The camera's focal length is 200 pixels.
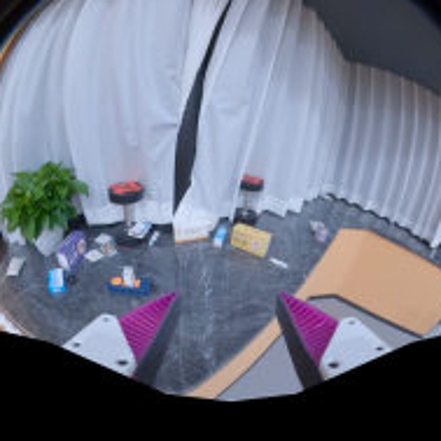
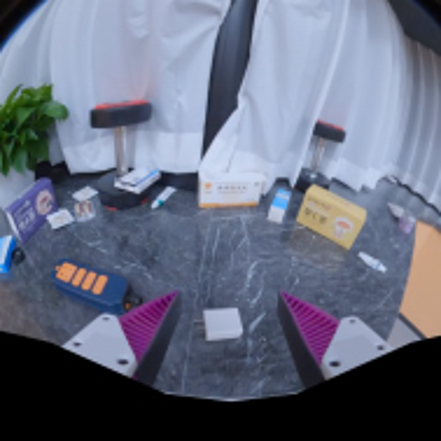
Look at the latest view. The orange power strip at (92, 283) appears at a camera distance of 27.2 cm.
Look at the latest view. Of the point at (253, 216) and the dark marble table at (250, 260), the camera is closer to the dark marble table at (250, 260).
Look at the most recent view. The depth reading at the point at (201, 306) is 31.3 cm.
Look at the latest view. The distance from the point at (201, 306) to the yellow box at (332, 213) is 38.2 cm.
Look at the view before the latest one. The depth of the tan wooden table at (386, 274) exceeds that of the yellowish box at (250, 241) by 42.7 cm.
